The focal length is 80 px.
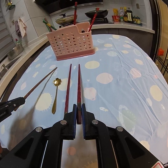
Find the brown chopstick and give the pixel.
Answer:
(40, 82)

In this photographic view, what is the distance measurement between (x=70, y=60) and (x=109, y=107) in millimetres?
256

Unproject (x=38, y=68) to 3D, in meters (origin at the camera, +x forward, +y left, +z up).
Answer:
(0.359, 0.232, 0.084)

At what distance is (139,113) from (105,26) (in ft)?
2.767

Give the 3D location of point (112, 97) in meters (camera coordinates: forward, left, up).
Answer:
(0.184, -0.068, -0.032)

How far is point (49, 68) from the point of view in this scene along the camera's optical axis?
13.00 inches

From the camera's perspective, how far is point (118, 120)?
144 millimetres

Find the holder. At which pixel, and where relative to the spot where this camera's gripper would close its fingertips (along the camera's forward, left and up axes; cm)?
[71,44], offset (17.3, 4.4, 20.7)

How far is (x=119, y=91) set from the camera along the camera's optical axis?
0.191m

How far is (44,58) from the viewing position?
0.427 m

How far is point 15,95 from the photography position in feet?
0.846

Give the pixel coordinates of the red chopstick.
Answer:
(79, 84)

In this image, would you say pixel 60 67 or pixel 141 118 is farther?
pixel 60 67

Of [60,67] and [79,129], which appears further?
[60,67]

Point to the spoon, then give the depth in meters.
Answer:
(56,95), 0.220 meters

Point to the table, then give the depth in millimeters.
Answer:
(124,80), 209 millimeters

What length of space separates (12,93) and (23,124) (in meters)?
0.225

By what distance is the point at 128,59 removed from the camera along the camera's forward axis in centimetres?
27.0

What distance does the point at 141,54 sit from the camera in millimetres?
290

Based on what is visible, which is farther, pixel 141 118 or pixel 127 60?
pixel 127 60

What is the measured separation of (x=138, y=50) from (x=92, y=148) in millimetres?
441

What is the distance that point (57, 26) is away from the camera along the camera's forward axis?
1124 mm
